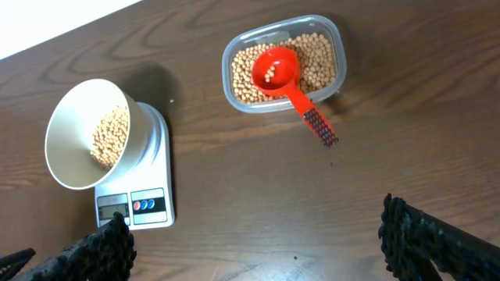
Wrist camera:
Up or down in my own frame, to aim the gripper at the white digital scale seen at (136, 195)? down
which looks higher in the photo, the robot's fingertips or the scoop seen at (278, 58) The scoop seen at (278, 58).
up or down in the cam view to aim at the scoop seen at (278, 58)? up
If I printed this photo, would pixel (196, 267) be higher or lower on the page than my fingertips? Lower.
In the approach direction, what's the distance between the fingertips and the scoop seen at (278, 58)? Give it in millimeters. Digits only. 293
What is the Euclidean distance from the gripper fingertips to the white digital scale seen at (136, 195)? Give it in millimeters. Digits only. 382
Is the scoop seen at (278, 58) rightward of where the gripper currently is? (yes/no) Yes.
